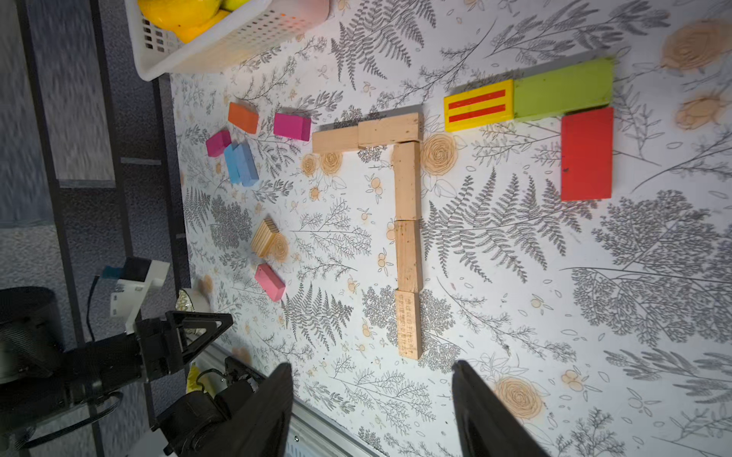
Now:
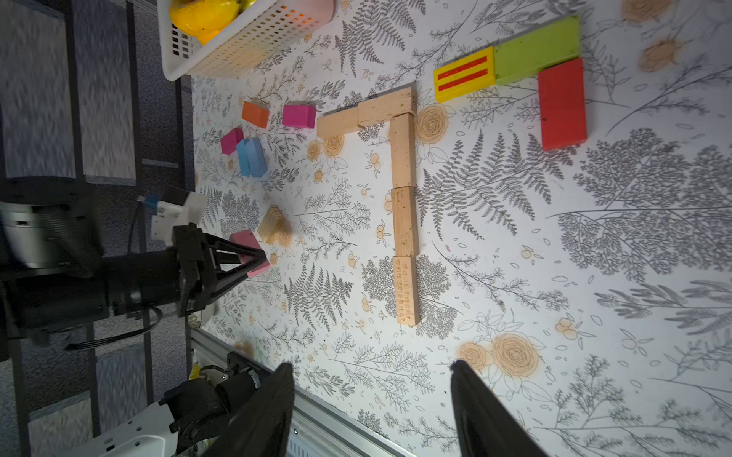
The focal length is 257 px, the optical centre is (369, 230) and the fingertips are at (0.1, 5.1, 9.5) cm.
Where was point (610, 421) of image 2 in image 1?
out of view
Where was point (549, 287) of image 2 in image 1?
[557, 339]
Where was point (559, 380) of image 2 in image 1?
[561, 426]
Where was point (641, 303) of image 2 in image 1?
[650, 367]
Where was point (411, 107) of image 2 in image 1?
[417, 134]
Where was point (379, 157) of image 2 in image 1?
[381, 181]
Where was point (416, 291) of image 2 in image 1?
[419, 325]
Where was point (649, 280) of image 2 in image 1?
[662, 345]
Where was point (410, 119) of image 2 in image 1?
[416, 146]
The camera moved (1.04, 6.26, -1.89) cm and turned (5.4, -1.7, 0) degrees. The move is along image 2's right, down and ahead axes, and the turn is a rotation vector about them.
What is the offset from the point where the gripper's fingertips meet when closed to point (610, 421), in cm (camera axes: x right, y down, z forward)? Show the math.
Match in image 1: out of view, so can't triangulate
Depth ≈ 21.1 cm
Right of the camera ≈ 19.9 cm
Down from the camera ≈ 14.7 cm
From the fingertips = (right, down, depth) − fingertips = (19.9, 14.7, 21.1) − (0.1, 5.1, 9.5) = (19.8, 9.6, 11.6) cm
Between the fingers? no
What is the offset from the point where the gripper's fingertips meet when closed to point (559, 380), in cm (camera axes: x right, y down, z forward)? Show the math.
Match in image 1: (561, 426)
Lens distortion: small
Corrected for the turn = (561, 426) rotated by (-5.4, 1.7, 0) degrees = (590, 473)
Shift in y = 473 − 380 = 93 px
Pixels from centre = 473 − 230 = 243 px
Depth = (focal length × move down − pixels from centre × move ahead) / shift = (257 × 6.26 − 243 × (-1.89)) / 93 = (1608.82 − (-459.27)) / 93 = 2068.09 / 93 = 22.2 cm
Right of the camera ≈ 16.4 cm
Down from the camera ≈ 12.1 cm
From the fingertips = (right, down, depth) − fingertips = (16.4, 12.1, 22.2) − (0.1, 5.1, 9.5) = (16.3, 7.0, 12.7) cm
Between the fingers? no
